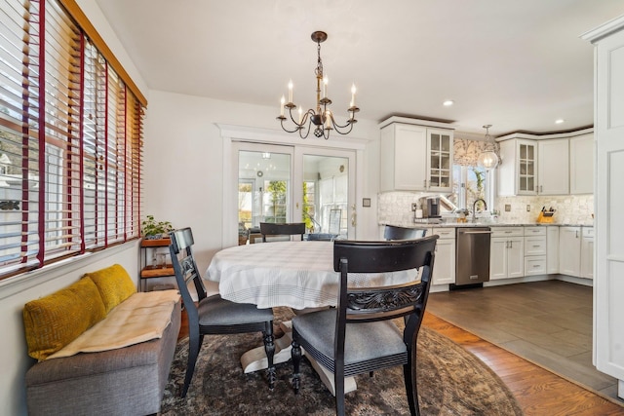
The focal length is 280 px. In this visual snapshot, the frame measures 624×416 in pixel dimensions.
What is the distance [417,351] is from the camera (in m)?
2.12

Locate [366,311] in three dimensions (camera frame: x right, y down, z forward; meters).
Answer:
(0.22, 0.43, 1.16)

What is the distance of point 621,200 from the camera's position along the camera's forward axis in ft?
5.22

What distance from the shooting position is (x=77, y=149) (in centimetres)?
168

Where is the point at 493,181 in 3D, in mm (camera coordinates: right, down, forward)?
(3220, -466, 4930)

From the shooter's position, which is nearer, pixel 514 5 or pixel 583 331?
pixel 514 5

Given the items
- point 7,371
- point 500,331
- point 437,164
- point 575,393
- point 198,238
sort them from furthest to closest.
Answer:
point 437,164, point 198,238, point 500,331, point 575,393, point 7,371

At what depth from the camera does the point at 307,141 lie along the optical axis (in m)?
3.83

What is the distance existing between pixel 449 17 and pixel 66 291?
9.44ft

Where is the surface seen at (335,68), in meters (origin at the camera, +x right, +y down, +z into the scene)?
(0.23, -1.32, 2.64)

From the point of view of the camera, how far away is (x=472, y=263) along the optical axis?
3.86m

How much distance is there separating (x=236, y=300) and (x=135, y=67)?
2.55 metres

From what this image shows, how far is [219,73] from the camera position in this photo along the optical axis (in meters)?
2.78

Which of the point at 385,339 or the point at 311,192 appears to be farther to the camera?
the point at 311,192

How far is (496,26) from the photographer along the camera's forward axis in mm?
2039

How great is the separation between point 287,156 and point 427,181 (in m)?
2.07

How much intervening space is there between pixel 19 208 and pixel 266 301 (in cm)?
118

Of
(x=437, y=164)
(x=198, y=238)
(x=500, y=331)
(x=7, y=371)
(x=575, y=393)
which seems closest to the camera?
(x=7, y=371)

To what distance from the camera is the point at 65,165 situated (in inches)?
64.9

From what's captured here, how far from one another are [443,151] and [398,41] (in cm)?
239

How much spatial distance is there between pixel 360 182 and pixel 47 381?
363cm

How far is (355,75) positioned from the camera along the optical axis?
2.80m

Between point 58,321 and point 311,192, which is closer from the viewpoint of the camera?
point 58,321
